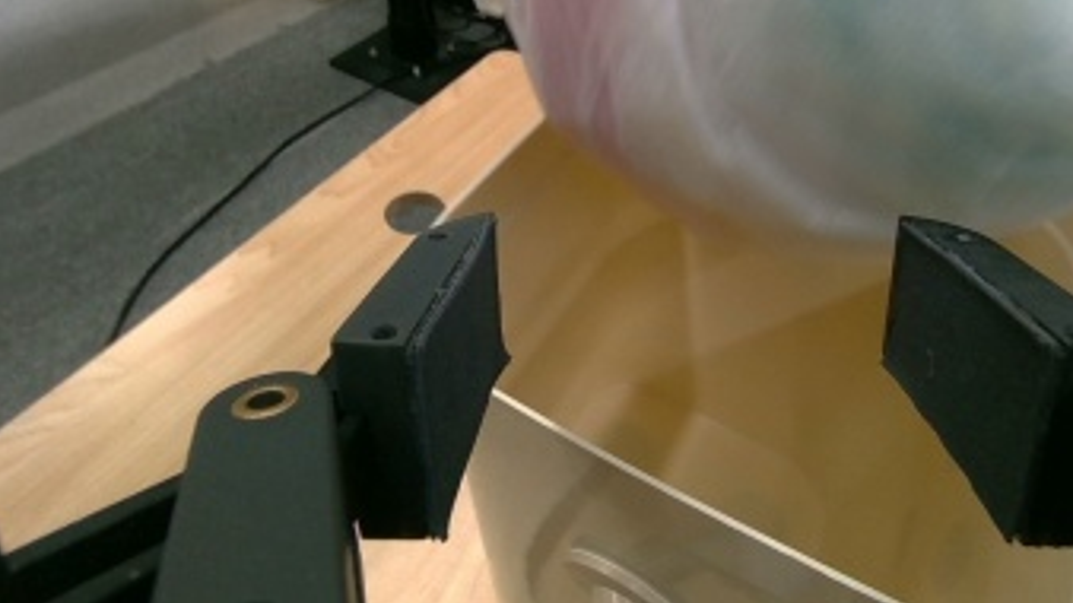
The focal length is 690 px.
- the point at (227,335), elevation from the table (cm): 0.0
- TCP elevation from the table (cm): 33.7
